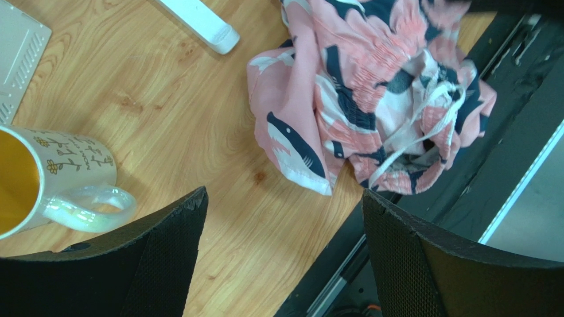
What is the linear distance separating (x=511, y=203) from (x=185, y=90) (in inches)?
17.02

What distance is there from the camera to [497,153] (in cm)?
36.3

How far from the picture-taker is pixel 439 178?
0.36 m

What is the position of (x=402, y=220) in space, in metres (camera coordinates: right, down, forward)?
(0.043, 0.022, 0.101)

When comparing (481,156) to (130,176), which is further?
(481,156)

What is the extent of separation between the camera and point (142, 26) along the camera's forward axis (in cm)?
33.0

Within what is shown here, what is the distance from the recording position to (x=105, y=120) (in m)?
0.33

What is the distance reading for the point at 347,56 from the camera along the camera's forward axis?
0.799 ft

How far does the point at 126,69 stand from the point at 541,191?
54.0 centimetres

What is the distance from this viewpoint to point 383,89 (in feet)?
0.80

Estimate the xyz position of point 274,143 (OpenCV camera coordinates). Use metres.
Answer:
(-0.007, -0.013, 0.254)

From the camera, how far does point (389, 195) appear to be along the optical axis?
35.8cm

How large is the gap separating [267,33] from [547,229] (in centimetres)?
44.0

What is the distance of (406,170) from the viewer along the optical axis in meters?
0.29

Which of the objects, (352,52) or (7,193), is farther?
(7,193)

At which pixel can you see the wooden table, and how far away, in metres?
[151,98], 0.331 metres

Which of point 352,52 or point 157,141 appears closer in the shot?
point 352,52

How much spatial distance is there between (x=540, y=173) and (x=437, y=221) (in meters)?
0.15
